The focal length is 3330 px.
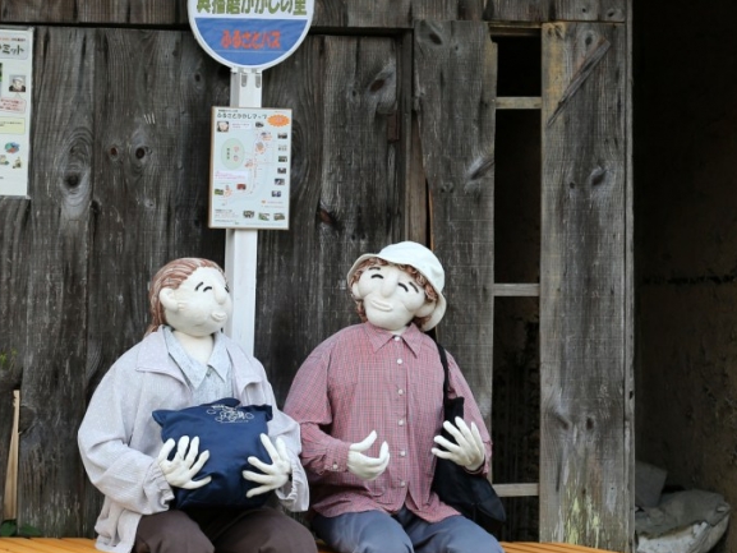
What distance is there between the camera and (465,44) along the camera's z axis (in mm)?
12620

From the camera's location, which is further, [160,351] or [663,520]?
[663,520]

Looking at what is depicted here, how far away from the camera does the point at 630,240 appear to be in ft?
42.1

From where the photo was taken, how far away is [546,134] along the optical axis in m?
12.7

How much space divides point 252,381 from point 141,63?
1.39 metres

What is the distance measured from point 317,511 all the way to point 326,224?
1272mm

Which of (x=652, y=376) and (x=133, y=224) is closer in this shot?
(x=133, y=224)

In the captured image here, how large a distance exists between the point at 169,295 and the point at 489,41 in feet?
6.28

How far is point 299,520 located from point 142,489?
5.53ft

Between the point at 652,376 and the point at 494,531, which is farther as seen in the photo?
the point at 652,376

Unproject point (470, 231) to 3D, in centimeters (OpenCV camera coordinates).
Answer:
(39, -17, 1261)

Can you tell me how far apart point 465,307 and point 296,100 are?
1007 millimetres

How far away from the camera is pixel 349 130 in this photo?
1259 cm

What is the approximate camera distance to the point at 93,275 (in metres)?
12.2

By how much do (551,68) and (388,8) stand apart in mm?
681

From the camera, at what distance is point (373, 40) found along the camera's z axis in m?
12.7

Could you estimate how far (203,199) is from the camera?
40.6 feet

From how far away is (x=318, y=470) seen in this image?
1149 cm

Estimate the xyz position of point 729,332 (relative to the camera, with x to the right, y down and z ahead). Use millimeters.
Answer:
(1829, 284, 16903)

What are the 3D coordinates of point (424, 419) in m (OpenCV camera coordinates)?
(0.20, 0.51, 11.93)

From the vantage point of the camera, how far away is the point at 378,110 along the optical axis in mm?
12640

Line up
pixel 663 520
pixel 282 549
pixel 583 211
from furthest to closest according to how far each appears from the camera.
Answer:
pixel 663 520, pixel 583 211, pixel 282 549

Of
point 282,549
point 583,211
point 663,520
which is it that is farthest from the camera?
point 663,520
